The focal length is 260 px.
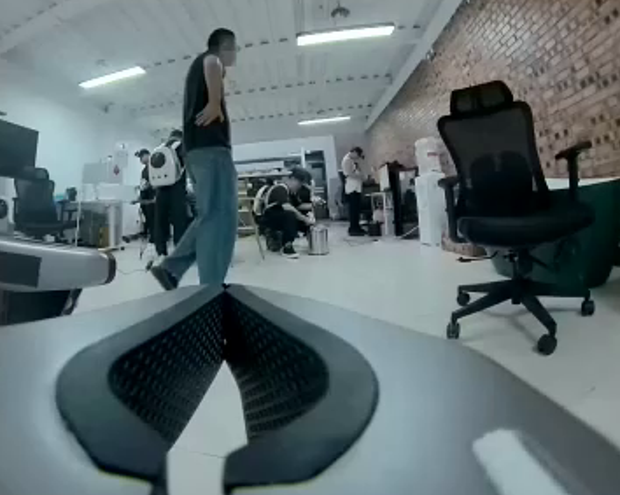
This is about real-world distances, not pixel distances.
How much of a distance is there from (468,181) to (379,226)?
3.589 m

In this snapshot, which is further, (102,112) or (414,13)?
(102,112)

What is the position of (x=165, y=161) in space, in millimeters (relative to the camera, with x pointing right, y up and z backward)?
(-1433, 813, -2277)

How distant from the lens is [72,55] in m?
1.980

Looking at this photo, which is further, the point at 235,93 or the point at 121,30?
the point at 235,93

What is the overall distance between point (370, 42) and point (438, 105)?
1294 millimetres

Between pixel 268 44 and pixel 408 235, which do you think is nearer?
pixel 268 44

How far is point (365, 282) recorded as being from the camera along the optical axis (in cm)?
204.2

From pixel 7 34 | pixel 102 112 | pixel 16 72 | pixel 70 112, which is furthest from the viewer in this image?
pixel 102 112

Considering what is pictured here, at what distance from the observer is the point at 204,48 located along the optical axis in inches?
106.69

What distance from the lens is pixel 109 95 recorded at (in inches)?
129.97

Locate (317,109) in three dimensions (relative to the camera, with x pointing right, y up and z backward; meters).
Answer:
(0.300, 3.008, -5.422)

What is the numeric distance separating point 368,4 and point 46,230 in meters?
4.623

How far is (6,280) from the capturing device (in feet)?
0.328

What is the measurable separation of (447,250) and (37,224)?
436.0cm

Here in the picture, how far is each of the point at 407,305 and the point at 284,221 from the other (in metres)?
2.042

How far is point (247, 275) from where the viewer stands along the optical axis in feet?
7.624

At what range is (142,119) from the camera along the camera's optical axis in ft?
14.853

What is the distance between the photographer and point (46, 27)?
1.223 metres

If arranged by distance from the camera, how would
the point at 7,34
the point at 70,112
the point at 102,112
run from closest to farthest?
the point at 7,34, the point at 70,112, the point at 102,112

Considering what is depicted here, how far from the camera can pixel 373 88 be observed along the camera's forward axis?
4563 mm

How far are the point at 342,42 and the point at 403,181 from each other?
7.280 ft

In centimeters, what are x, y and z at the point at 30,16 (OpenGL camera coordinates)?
(-303.5, 240.6, -106.9)
